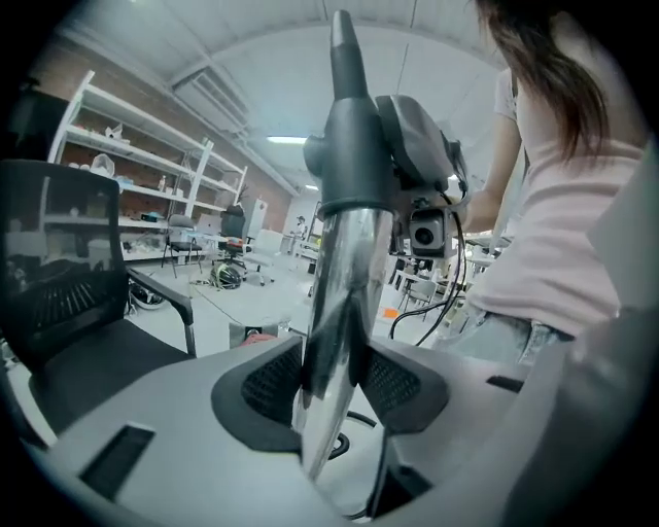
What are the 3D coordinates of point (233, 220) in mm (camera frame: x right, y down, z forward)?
(-1919, -807, 2813)

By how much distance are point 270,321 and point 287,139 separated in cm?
305.1

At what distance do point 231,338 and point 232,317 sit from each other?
783mm

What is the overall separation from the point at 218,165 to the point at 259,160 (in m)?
1.410

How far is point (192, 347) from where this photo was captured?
418 mm

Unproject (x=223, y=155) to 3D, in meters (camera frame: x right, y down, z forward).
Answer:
(-2.410, -2.419, 2.802)

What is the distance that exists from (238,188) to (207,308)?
2731mm

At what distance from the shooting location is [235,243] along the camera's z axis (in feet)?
8.582

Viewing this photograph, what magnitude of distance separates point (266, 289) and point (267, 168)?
3861 millimetres

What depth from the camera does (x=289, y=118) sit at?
230.2 cm

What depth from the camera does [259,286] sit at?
2.408 metres

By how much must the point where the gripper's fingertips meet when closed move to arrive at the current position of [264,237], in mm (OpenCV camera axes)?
(-1229, -500, 2703)

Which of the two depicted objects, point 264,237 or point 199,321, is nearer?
point 199,321

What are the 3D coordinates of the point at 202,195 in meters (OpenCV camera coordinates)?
(-2.689, -1.404, 2.653)

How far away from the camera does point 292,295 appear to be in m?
2.490

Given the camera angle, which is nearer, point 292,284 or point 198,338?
point 198,338

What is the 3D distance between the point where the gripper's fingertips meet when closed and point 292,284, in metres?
3.050

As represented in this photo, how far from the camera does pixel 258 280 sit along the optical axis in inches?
104.50

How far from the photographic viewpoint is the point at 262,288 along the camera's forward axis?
2.367 metres

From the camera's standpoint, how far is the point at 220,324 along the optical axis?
124.4cm

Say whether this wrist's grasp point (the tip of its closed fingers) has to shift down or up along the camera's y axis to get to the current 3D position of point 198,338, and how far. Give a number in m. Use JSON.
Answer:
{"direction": "down", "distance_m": 0.573}

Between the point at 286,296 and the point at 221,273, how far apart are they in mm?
1022

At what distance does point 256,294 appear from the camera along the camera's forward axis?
82.87 inches

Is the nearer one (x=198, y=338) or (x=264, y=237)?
(x=198, y=338)
